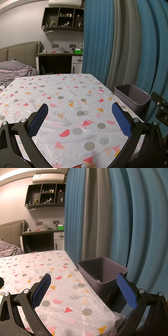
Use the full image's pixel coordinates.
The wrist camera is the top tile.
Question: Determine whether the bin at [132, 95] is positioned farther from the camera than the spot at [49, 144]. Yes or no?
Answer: yes

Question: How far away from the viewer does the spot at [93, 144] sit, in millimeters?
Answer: 182 mm

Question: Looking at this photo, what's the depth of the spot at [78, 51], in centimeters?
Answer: 173.3 cm

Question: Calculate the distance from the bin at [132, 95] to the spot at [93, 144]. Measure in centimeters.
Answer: 53.2 cm

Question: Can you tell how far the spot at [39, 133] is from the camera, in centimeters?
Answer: 18.7 cm

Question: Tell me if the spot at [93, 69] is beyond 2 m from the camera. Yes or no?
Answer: no

